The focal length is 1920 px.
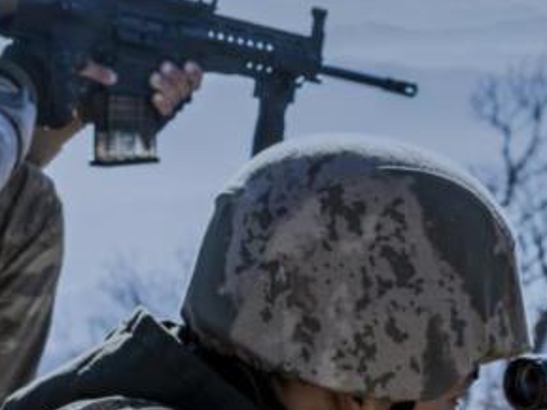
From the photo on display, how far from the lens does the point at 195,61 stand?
668 cm

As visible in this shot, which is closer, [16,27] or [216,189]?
[216,189]

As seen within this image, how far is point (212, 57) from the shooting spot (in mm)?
6872

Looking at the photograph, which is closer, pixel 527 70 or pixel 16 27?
pixel 16 27

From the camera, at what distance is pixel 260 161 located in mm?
3267

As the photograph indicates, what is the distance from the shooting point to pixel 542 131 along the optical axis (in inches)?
662

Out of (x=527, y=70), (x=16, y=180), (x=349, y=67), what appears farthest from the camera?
(x=527, y=70)

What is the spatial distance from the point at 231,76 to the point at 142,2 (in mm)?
654

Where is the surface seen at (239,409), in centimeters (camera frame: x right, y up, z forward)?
(-5, -32, 305)

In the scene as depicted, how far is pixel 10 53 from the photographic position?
5.95 metres

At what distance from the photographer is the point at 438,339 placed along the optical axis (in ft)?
10.5

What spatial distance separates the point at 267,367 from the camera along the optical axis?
3170mm

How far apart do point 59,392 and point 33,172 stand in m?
2.72

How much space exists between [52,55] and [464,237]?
10.2 ft

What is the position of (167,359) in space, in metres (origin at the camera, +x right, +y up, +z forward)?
(-0.17, -0.25, 3.10)

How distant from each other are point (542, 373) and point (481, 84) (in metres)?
14.6

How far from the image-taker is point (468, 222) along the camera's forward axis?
3.23 meters

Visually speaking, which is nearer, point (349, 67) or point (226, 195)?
point (226, 195)

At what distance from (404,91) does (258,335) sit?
195 inches

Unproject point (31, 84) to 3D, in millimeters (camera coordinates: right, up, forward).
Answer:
(-705, 354, 5668)

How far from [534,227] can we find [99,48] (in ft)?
33.4

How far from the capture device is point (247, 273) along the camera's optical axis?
10.4 ft

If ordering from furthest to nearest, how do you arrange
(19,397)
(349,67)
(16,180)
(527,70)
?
(527,70), (349,67), (16,180), (19,397)
